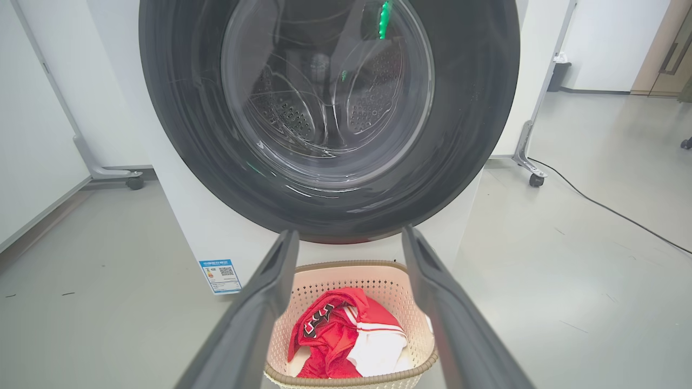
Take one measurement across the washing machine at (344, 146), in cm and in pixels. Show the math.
Actual size ≈ 55.1 cm
Edges: (145, 146), (493, 146)
Size in the image = 493 − 145 = 348 px
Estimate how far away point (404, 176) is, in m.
0.441
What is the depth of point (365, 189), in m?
0.461
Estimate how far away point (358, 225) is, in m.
0.470
